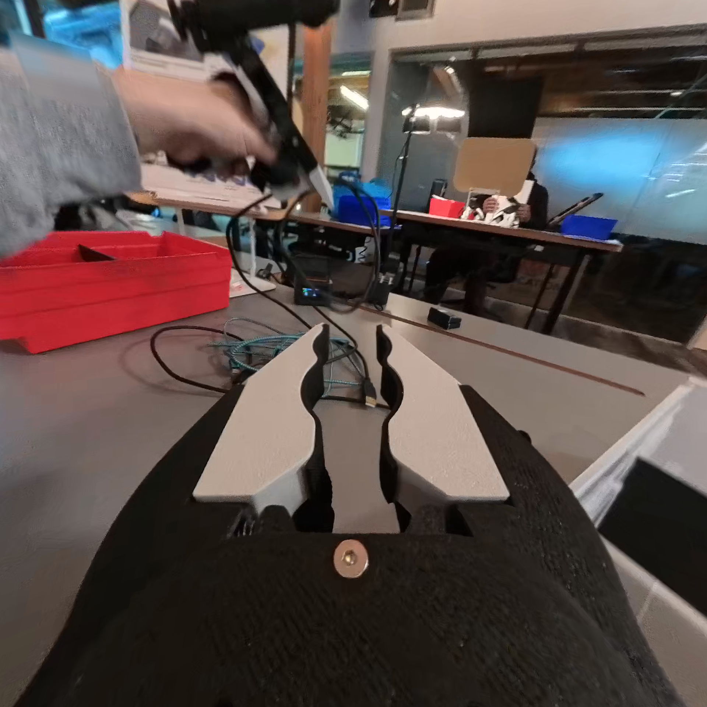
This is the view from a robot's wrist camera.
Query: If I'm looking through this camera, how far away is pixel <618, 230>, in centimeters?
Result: 295.5 centimeters
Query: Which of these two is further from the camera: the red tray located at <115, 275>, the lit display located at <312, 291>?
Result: the lit display
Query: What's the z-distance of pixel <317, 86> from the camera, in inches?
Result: 100.5 inches
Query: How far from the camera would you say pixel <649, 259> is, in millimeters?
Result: 2932 millimeters
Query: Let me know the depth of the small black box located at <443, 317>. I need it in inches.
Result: 23.3 inches
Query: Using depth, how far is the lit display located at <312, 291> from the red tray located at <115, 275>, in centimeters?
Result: 31.3 centimeters
